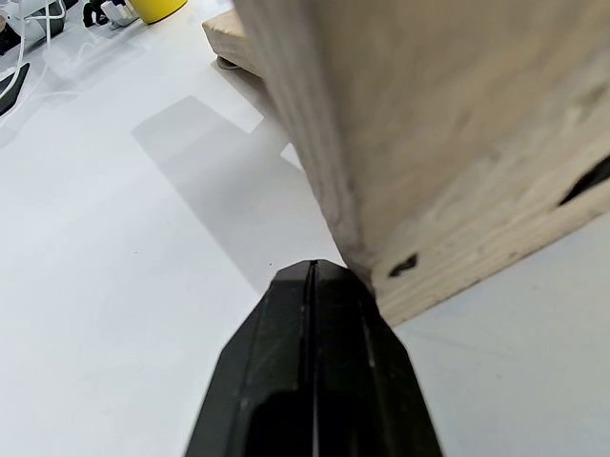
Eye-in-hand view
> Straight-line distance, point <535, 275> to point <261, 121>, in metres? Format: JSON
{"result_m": 0.152}
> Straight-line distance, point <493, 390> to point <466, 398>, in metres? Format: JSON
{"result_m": 0.007}
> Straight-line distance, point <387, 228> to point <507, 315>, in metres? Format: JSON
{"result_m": 0.053}
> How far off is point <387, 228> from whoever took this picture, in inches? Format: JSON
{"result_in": 2.4}
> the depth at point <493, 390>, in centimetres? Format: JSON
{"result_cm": 7.7}
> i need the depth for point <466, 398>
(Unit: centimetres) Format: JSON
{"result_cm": 7.7}
